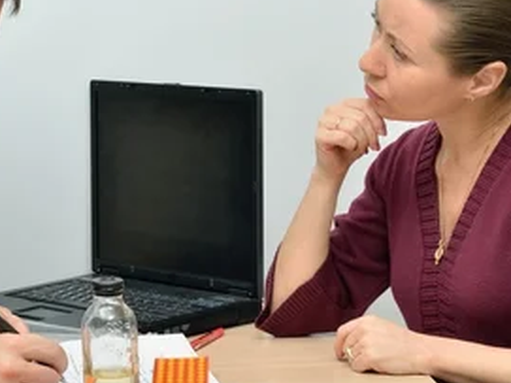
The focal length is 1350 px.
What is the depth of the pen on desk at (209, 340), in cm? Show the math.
Endpoints: (191, 346), (224, 329)
Physical size ≈ 5.5 cm
Apparent size = √((224 − 191)² + (346 − 329)²) = 37 px
Distance from the camera = focal length × physical size ÷ apparent size = 1350 × 5.5 ÷ 37 = 200.7 cm
